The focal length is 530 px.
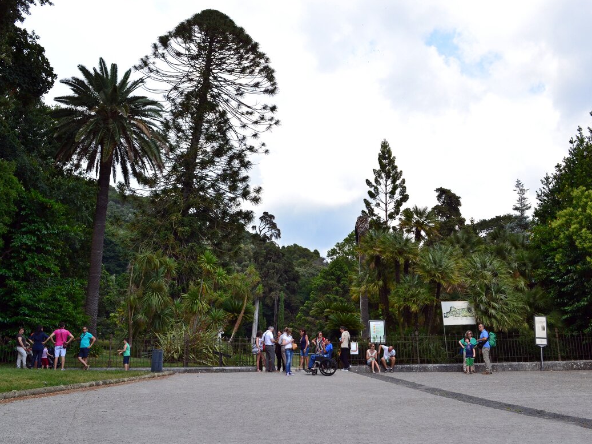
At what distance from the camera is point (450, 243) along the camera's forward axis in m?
33.0

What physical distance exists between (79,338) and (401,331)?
13347 mm

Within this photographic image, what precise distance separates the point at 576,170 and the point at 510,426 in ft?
76.8

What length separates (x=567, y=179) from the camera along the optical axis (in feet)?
90.0

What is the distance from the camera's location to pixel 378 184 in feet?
125

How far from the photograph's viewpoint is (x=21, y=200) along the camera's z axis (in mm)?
22999

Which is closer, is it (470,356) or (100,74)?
(470,356)

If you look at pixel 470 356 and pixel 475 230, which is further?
pixel 475 230

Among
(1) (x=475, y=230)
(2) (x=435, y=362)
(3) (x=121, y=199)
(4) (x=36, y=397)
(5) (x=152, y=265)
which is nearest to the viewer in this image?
(4) (x=36, y=397)

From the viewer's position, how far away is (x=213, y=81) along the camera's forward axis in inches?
1229

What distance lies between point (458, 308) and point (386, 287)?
5.10m

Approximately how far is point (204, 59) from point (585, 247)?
22.1 meters

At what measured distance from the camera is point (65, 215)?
25051 millimetres

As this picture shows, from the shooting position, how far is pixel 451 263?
2216 centimetres

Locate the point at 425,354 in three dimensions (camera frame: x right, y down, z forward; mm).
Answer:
(5011, 5161, 20850)

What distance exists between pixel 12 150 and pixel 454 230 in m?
40.7

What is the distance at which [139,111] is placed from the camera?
25.9 metres

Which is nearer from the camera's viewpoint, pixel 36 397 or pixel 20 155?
pixel 36 397

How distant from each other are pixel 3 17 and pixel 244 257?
65157mm

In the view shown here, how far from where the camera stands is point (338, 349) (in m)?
22.5

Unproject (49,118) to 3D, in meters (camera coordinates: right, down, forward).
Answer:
(-13.26, -5.54, 28.41)

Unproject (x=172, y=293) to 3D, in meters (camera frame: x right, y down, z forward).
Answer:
(-6.73, 3.91, 28.96)

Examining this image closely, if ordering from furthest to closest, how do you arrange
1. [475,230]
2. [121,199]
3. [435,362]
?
1. [475,230]
2. [121,199]
3. [435,362]
